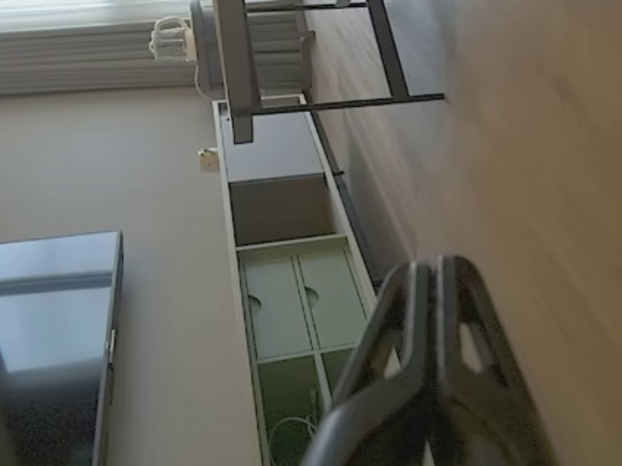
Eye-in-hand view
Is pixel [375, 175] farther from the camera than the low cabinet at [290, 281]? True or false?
True.

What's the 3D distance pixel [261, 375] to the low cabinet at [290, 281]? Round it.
It's about 0.3 m.

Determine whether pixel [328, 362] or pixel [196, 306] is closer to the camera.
Pixel [328, 362], I think.

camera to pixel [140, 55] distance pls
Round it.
I'd estimate 3.3 m.

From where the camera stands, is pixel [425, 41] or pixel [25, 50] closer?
The nearer one is pixel [425, 41].

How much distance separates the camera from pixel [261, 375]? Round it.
Maybe 1.8 m.

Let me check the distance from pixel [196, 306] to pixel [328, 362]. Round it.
About 0.6 m apart.

